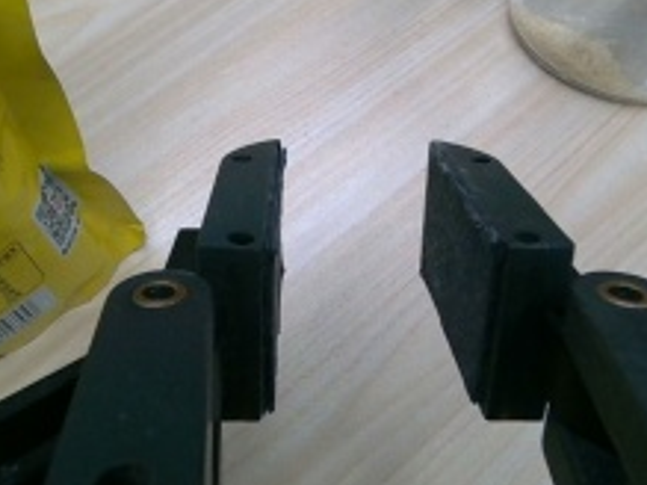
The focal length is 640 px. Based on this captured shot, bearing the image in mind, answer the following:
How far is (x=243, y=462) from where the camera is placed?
0.500 ft

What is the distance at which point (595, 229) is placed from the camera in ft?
0.605

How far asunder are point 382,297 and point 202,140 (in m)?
0.075

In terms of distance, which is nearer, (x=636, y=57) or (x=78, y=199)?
(x=78, y=199)

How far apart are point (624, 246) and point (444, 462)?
0.080m

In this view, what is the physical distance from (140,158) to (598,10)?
0.163 meters

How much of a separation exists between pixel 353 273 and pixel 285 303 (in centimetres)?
2.0

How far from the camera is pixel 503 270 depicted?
8.0 cm

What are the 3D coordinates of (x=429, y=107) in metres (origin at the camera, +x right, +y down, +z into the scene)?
(0.034, -0.044, 0.206)

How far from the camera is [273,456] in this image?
0.153 m

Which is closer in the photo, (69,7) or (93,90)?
(93,90)

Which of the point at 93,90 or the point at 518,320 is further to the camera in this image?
the point at 93,90

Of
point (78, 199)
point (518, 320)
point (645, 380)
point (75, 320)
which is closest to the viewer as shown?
point (645, 380)

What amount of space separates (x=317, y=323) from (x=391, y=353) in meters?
0.020

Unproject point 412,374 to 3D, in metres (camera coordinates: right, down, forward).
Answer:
(0.022, 0.033, 0.163)

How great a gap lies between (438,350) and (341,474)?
39mm

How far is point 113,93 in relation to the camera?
208 mm

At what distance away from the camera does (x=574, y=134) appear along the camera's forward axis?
20.1 centimetres

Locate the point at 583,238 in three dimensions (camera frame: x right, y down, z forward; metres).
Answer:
(0.073, -0.001, 0.183)

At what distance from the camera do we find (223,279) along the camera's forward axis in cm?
7.9

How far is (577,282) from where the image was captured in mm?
79

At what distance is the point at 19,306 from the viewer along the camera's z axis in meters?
0.145

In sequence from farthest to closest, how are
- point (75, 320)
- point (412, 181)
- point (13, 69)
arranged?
point (412, 181) → point (75, 320) → point (13, 69)
